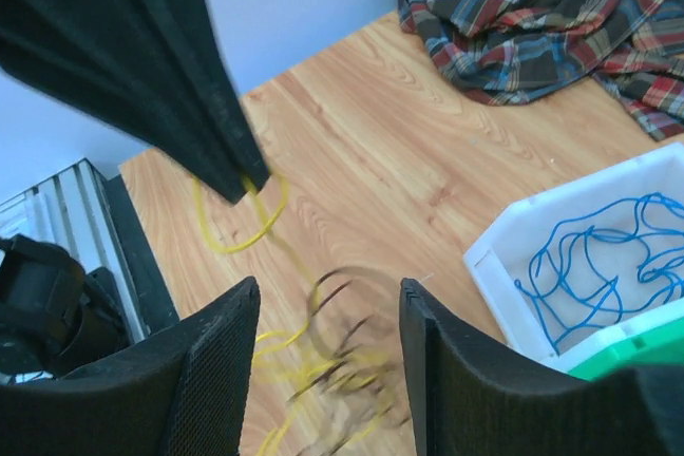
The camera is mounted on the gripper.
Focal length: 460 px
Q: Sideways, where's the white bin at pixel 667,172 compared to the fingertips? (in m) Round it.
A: right by 0.25 m
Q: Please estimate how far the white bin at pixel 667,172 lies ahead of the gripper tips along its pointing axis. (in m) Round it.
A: 0.18 m
